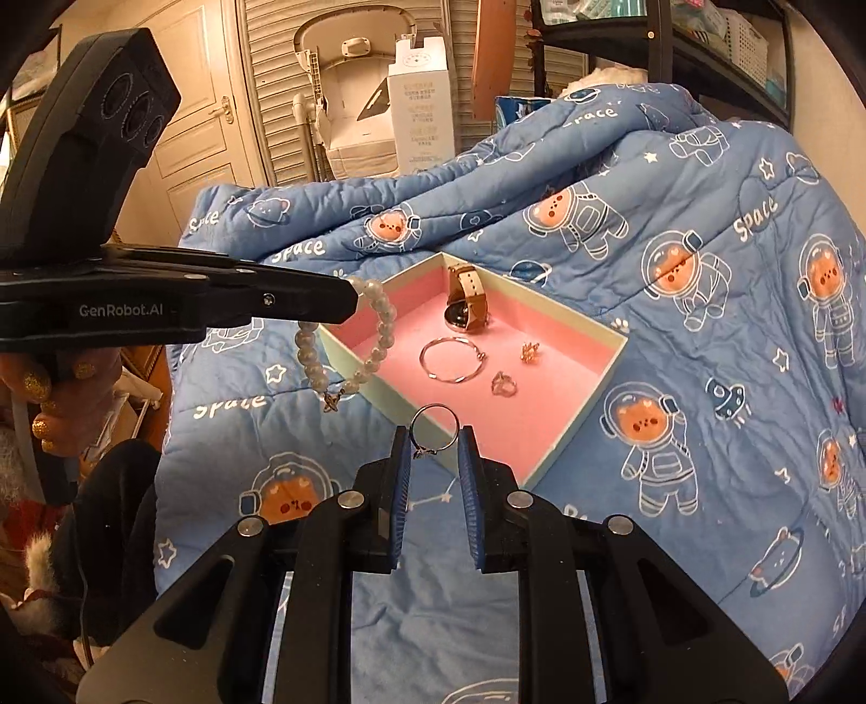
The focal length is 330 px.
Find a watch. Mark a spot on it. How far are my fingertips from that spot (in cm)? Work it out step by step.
Where the fingertips would meet: at (435, 440), depth: about 12.9 cm
Watch: at (470, 304), depth: about 27.3 cm
Ahead = object depth - fingertip depth = 27.3 - 12.9 = 14.4 cm
Right of the fingertips: about 3.1 cm
Down from the fingertips: about -7.4 cm
Straight-line distance = sqrt(ahead^2 + right^2 + down^2) = sqrt(14.4^2 + 3.1^2 + (-7.4)^2) = 16.5 cm
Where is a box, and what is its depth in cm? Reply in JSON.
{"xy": [419, 86], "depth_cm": 46.6}
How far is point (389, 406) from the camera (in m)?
0.223
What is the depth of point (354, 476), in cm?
21.2
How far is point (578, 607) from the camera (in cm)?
4.4
